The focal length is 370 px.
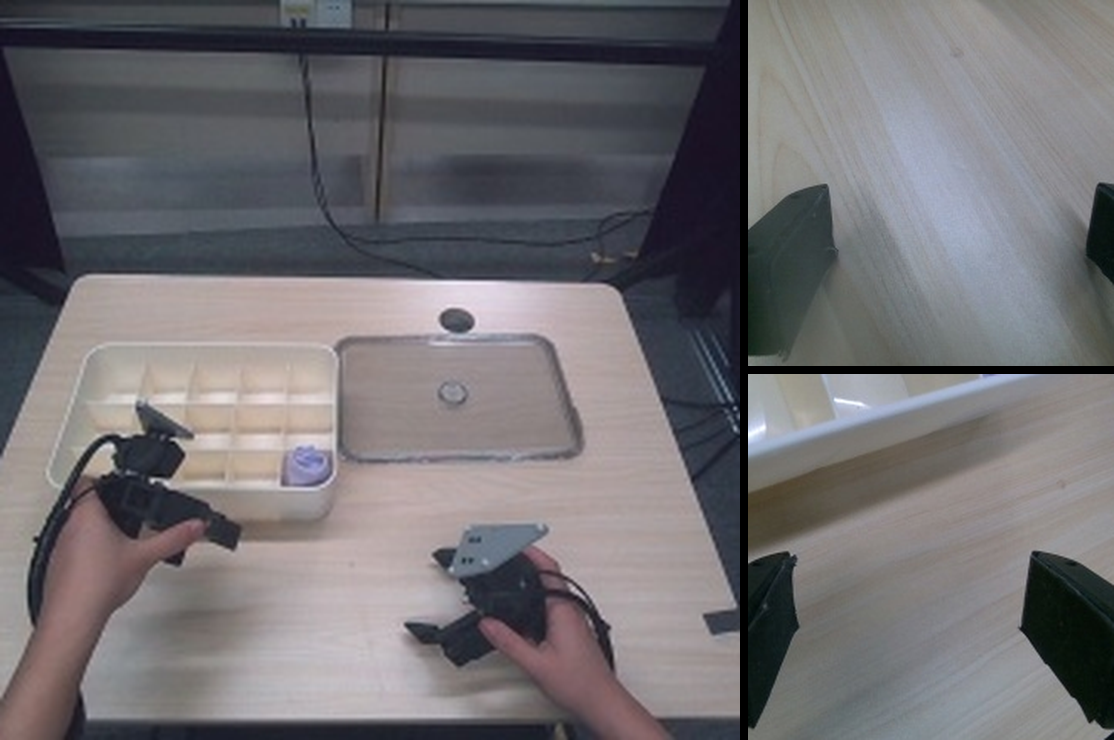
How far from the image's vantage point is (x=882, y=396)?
6.58 inches

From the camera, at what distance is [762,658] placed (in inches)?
2.84

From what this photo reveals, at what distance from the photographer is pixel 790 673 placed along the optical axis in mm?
147

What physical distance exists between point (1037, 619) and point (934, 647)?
87 mm

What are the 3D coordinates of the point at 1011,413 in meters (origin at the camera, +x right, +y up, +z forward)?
(0.043, 0.078, 0.207)

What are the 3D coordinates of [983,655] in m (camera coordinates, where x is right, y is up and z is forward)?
(0.026, -0.050, 0.194)

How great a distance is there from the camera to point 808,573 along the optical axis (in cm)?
15.1

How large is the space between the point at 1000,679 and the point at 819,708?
96 millimetres

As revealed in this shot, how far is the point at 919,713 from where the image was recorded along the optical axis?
6.93 inches

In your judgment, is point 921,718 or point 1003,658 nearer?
point 921,718

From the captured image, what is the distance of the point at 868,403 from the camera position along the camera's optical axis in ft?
0.54

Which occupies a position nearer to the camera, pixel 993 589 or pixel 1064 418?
pixel 993 589

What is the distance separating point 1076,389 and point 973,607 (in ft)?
0.48

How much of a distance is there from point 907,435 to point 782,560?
85 mm

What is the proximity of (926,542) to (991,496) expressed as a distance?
1.82 inches

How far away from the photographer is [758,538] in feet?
0.46

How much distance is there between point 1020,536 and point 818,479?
0.370ft

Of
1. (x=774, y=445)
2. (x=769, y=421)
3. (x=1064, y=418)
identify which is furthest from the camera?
(x=1064, y=418)

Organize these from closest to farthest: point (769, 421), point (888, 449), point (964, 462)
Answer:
point (769, 421) → point (888, 449) → point (964, 462)

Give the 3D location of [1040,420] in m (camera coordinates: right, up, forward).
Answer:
(0.061, 0.077, 0.217)

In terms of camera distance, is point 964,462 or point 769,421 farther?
point 964,462

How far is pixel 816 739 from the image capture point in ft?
0.50

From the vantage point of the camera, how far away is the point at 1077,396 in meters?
0.23
